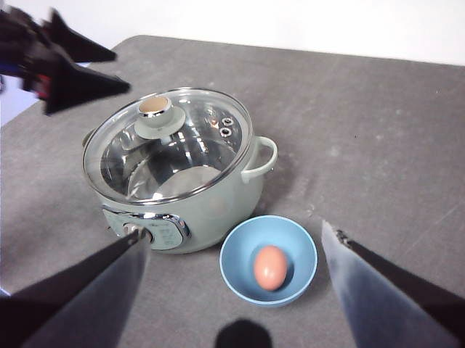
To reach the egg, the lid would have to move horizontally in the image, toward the right.
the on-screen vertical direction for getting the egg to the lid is up
